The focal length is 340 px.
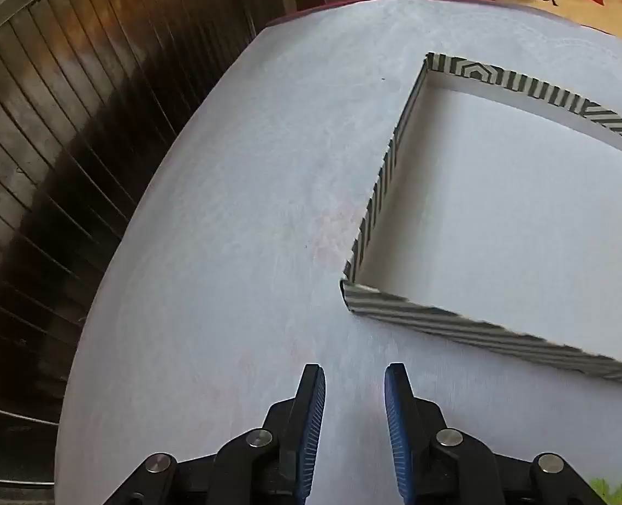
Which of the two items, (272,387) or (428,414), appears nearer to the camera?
(428,414)

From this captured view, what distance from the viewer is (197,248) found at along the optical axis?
20.9cm

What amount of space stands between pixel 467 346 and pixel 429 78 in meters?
0.230

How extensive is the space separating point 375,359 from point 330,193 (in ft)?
0.356

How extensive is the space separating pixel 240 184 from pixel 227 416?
151mm

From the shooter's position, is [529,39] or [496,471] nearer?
[496,471]

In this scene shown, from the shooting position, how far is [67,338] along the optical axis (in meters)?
0.279

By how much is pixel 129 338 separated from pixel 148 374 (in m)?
0.029

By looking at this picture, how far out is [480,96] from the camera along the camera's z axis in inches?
9.74

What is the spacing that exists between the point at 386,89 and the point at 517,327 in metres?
0.221

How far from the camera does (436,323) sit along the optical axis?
14.0cm

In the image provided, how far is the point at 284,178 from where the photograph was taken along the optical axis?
226mm

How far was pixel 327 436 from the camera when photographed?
0.468ft

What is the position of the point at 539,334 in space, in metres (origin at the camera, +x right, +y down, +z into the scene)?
(0.122, 0.042, 0.146)

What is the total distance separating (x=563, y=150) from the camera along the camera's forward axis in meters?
0.208

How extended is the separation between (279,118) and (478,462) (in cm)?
26.5

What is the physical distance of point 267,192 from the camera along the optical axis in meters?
0.223

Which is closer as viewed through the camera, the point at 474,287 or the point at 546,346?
the point at 546,346

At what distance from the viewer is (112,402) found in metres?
0.166

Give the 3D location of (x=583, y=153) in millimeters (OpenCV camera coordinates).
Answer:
(223, -92, 205)

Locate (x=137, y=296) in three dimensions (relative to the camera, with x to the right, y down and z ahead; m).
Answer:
(-0.115, 0.026, 0.199)

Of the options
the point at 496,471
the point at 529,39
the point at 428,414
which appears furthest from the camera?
the point at 529,39

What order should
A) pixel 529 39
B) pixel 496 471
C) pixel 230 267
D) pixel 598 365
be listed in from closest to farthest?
1. pixel 496 471
2. pixel 598 365
3. pixel 230 267
4. pixel 529 39
